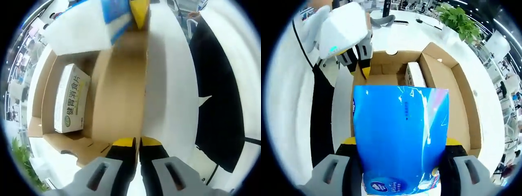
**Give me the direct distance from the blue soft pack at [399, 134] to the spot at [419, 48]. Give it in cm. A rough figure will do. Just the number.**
40

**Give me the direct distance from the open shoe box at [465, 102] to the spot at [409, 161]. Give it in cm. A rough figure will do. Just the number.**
25

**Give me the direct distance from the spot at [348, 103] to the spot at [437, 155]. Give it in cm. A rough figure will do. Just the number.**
23

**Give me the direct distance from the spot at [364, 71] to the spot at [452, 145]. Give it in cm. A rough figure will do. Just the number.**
21

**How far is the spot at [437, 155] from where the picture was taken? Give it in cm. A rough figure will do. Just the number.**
7

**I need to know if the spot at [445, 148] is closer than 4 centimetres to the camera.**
No.

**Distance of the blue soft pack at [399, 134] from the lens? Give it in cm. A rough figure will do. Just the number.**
7

